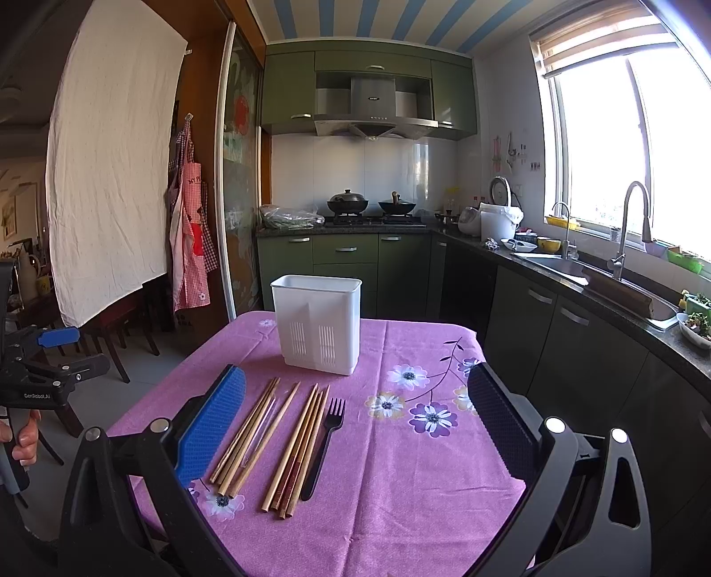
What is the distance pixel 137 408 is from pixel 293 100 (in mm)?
2143

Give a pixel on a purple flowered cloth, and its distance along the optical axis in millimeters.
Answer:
[400,466], 281 millimeters

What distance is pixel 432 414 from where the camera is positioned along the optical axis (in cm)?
36.5

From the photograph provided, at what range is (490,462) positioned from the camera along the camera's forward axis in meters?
0.265

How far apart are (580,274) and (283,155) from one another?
2.342 metres

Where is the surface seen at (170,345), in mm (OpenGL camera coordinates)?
(-1445, -420, -1789)

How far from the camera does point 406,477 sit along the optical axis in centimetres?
26.4

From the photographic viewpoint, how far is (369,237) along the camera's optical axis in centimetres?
191.9

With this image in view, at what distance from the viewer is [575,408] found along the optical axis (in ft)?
1.910

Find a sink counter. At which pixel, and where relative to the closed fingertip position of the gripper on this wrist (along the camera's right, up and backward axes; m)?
(578,271), offset (1.031, 0.135, -0.809)

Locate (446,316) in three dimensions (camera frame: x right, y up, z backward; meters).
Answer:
(0.613, -0.153, -1.729)

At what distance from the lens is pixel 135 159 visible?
2.695 feet

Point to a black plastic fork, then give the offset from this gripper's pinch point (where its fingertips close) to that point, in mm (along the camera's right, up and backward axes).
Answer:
(327, 440), offset (-35, -156, -191)

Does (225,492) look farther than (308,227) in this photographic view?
No

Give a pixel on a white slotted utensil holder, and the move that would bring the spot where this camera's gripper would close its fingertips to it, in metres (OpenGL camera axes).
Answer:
(318,322), offset (-0.057, -0.011, -0.305)

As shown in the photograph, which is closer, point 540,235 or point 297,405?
point 297,405

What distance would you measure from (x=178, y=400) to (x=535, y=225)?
1928 millimetres

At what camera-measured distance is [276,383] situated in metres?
0.434

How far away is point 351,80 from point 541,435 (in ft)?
8.175

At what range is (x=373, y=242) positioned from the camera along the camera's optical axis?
1.934 meters

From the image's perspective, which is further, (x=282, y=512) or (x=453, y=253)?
(x=453, y=253)
